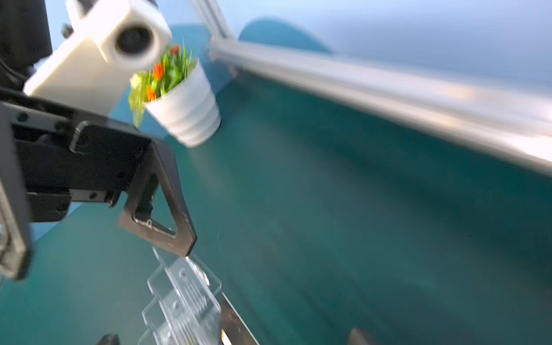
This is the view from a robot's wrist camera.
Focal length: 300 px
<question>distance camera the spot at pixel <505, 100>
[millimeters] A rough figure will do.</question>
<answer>roughly 228 mm</answer>
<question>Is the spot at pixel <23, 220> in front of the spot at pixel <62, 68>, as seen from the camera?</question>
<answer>yes</answer>
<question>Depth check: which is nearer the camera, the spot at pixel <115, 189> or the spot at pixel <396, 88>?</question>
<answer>the spot at pixel <115, 189></answer>
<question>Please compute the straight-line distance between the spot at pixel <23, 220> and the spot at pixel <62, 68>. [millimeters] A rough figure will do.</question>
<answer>roughly 87 mm</answer>
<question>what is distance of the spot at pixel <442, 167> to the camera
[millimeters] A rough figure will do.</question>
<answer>roughly 322 mm</answer>
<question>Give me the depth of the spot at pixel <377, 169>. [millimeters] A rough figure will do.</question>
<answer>roughly 353 mm</answer>
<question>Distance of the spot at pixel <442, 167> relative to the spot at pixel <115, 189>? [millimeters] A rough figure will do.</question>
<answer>roughly 300 mm</answer>
